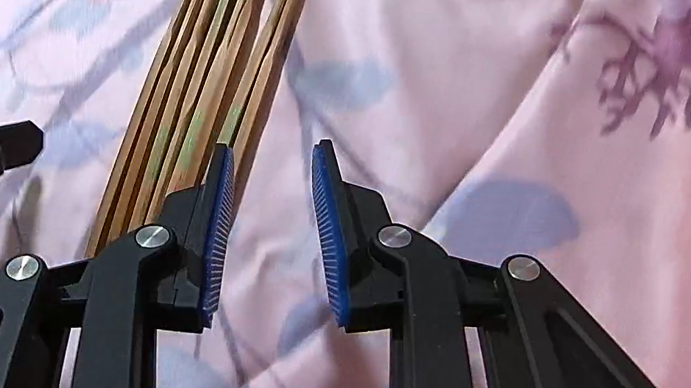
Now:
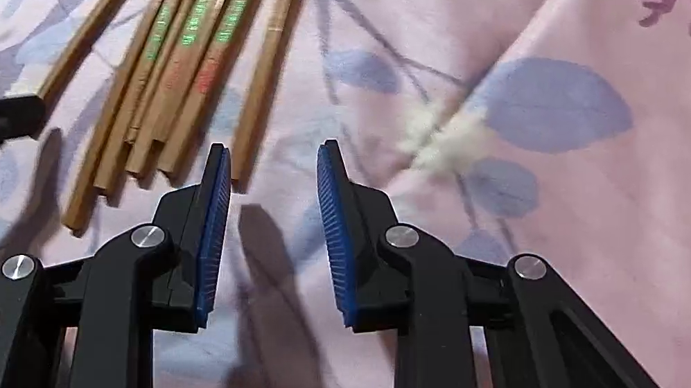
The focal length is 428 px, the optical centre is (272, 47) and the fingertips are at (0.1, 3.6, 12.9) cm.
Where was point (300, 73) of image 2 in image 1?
[285, 195]
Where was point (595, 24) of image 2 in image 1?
[556, 139]
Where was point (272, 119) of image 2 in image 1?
[261, 235]
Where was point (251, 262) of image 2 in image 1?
[247, 351]
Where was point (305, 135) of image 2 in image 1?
[290, 250]
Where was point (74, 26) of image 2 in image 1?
[77, 132]
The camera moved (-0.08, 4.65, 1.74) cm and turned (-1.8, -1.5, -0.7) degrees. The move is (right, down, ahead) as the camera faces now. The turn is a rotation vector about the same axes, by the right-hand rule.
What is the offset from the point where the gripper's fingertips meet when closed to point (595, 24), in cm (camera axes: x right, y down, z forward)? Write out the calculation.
In image 1: (556, 139)
Lens distortion: too large to triangulate
Depth by eye ≈ 13.5 cm
Right of the camera ≈ 12.9 cm
Down from the camera ≈ -0.9 cm
From the fingertips = (right, down, depth) − fingertips = (12.9, -0.9, 13.5) − (0.1, 3.6, 12.9) = (12.8, -4.5, 0.6) cm
Would closing now pinch that exact spot? no
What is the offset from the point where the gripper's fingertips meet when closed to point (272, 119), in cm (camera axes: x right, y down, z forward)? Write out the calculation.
In image 1: (261, 235)
Lens distortion: too large to triangulate
Depth by eye ≈ 14.6 cm
Right of the camera = (x − centre x) × depth / focal length = (272 − 272) × 14.6 / 428 = 0.0 cm
Down from the camera = (y − centre y) × depth / focal length = (119 − 47) × 14.6 / 428 = 2.5 cm
From the fingertips = (right, down, depth) − fingertips = (0.0, 2.5, 14.6) − (0.1, 3.6, 12.9) = (-0.1, -1.1, 1.7) cm
Would closing now pinch that exact spot? no
